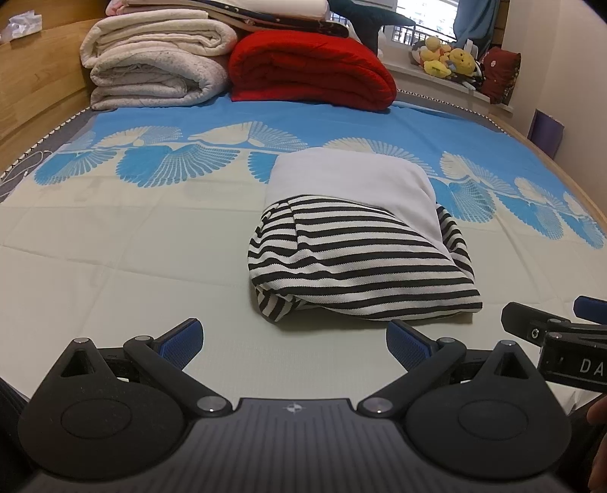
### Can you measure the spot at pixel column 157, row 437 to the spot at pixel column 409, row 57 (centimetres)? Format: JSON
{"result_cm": 233.7}

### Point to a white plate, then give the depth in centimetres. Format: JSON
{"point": null, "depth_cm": null}

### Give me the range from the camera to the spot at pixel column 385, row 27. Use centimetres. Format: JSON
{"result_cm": 155.6}

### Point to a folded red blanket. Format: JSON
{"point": [310, 68]}

